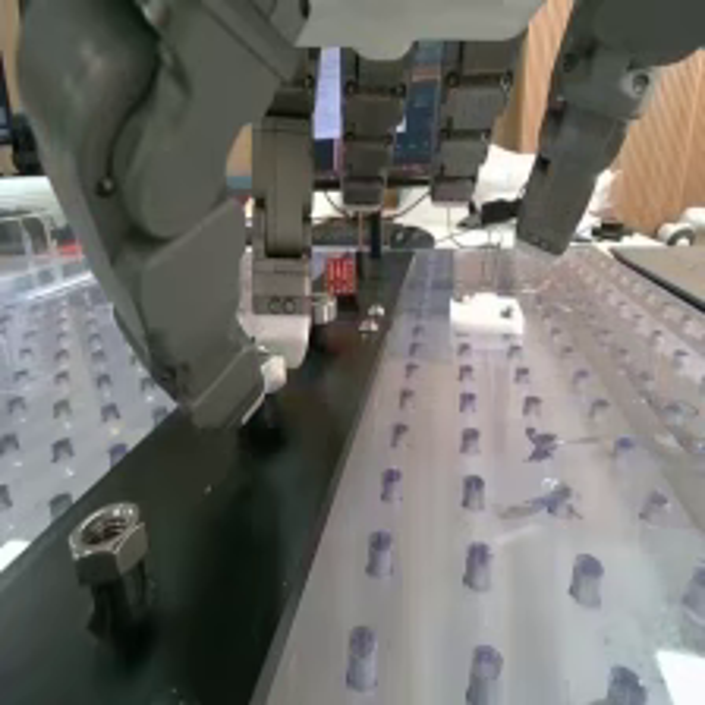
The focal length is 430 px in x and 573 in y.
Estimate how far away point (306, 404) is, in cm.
16.0
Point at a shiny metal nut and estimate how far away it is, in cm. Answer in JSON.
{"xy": [111, 542], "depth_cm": 8.2}
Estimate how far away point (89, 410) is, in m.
0.182
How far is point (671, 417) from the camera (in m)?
0.153
